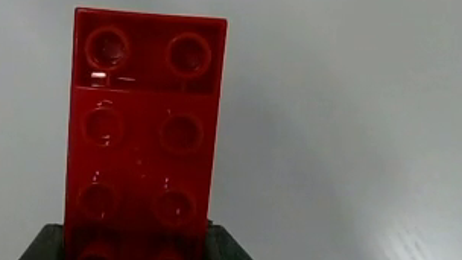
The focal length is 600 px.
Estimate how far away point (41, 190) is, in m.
0.33
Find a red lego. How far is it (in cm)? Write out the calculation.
Location: (146, 70)
Edge pixels: (69, 148), (211, 160)
Size in pixels = √((211 - 69)² + (160 - 148)²) = 143 px
Real size ≈ 3.1 cm
Distance from the camera = focal length · real size / size in pixels = 600 · 3.1 / 143 = 13.0 cm
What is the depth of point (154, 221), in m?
0.13
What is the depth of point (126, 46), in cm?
12.4
